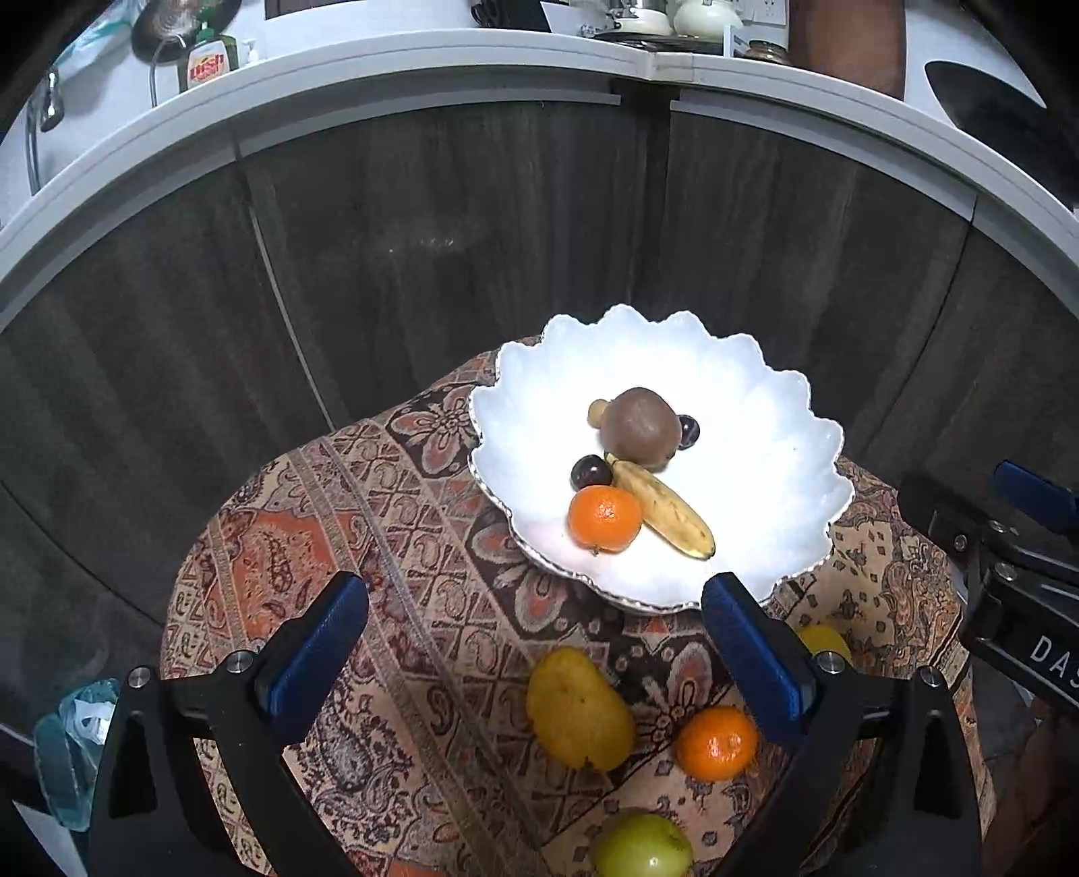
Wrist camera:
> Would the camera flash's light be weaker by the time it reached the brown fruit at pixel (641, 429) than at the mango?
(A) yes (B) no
A
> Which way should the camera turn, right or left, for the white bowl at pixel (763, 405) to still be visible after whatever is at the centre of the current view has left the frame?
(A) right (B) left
A
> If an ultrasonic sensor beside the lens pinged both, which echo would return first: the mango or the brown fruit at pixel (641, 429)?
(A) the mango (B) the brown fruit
A
